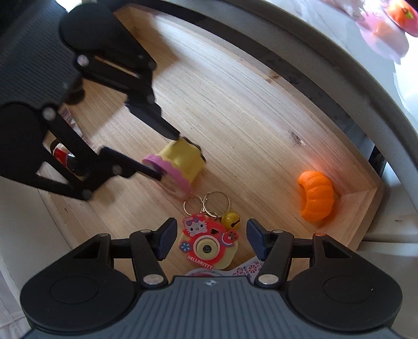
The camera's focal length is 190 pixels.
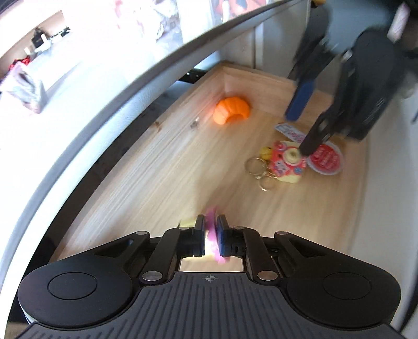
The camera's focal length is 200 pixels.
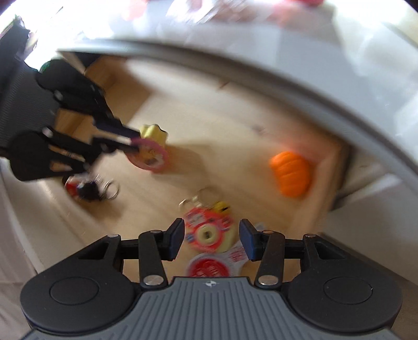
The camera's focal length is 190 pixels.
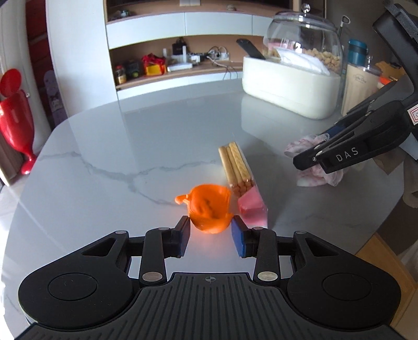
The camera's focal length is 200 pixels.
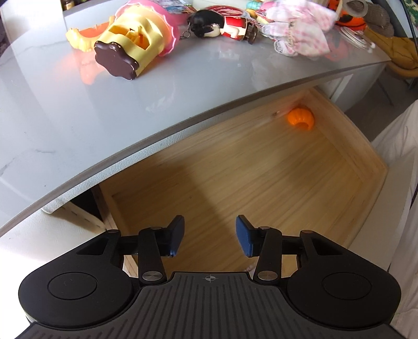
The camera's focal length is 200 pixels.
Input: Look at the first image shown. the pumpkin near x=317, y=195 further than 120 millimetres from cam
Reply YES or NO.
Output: YES
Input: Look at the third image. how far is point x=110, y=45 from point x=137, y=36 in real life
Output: 29 millimetres
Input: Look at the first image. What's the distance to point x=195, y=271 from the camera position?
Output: 193 millimetres
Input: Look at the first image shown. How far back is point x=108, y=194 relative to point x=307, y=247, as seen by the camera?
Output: 127 millimetres
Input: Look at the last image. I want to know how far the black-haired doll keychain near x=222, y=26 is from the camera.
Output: 142 millimetres
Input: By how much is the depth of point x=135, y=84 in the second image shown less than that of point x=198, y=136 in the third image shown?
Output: 109 millimetres
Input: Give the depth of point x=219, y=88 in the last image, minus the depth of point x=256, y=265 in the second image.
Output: 59 millimetres
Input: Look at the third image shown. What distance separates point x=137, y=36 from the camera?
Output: 128 millimetres
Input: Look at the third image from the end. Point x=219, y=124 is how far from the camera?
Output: 248 millimetres
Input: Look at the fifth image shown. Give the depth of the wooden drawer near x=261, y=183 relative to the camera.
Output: 290 millimetres
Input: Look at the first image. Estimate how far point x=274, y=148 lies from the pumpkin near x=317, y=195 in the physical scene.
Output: 72 millimetres
